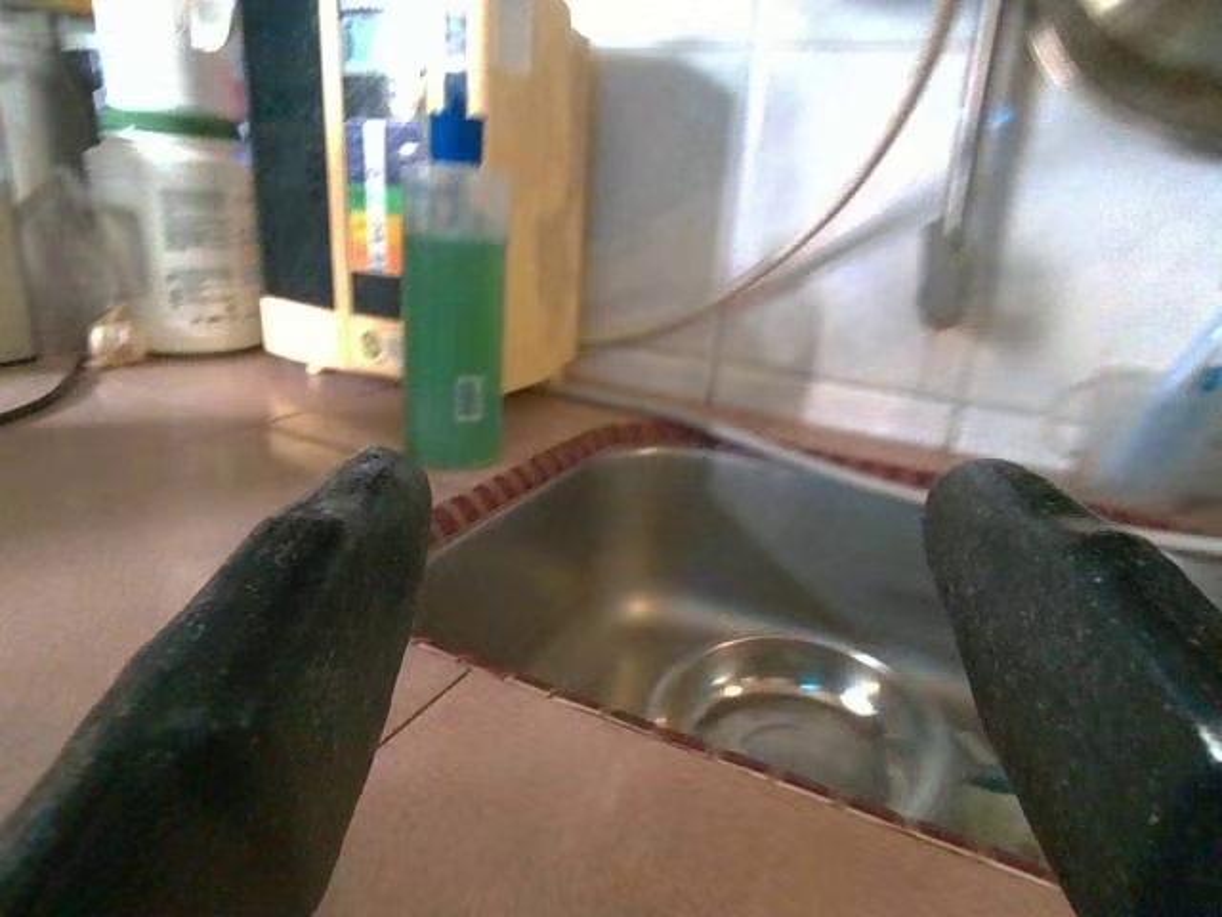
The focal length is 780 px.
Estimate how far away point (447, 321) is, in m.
0.44
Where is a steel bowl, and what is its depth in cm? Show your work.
Location: (812, 707)
Edge pixels: (687, 660), (952, 762)
Size in pixels = sqrt((952 - 687)**2 + (762 - 660)**2) = 284 px
True size ~ 14.5 cm
Distance = focal length * true size / size in pixels = 780 * 14.5 / 284 = 39.8 cm
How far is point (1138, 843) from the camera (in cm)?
6.2
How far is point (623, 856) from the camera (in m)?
0.21
